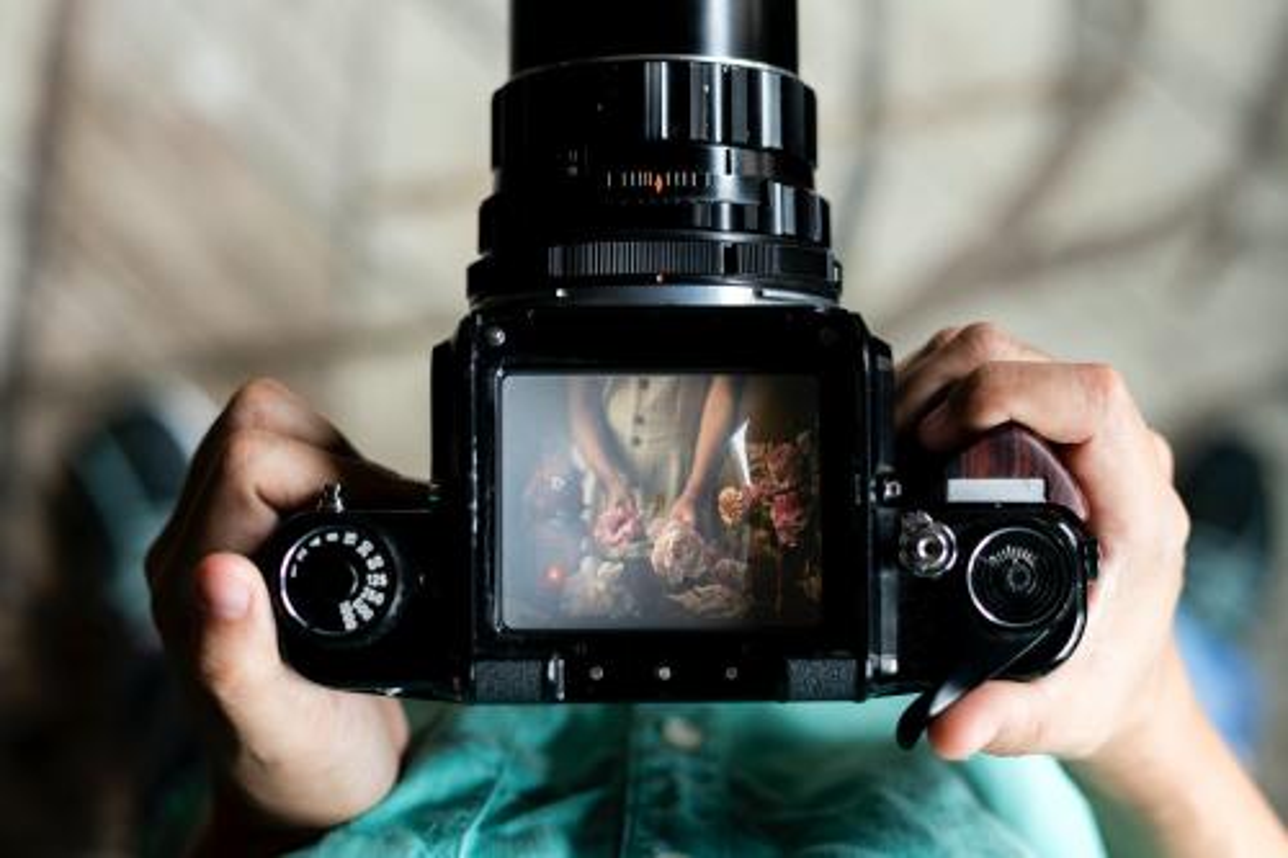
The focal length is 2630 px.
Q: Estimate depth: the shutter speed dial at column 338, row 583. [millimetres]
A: 607 millimetres
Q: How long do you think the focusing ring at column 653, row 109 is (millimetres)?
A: 77 millimetres
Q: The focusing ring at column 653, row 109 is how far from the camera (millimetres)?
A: 623 millimetres
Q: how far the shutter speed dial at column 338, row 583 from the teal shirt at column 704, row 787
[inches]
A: 5.1 inches
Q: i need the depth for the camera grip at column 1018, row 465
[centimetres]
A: 61.5 centimetres
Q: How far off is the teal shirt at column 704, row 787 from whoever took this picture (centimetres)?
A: 68.6 centimetres
